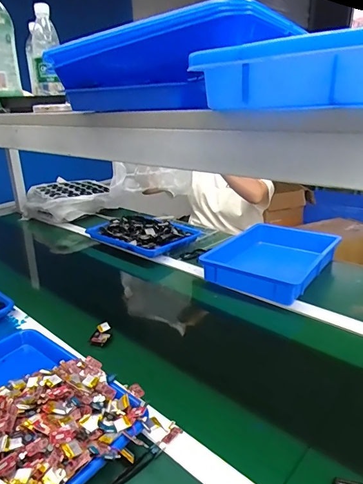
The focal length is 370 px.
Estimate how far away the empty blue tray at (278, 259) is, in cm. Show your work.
Opposite edges: (203, 254), (318, 275)
Real size ≈ 31.7 cm
Size in pixels = √((318 - 203)² + (275 - 254)²) = 117 px
Distance = focal length · real size / size in pixels = 370 · 31.7 / 117 = 100.2 cm
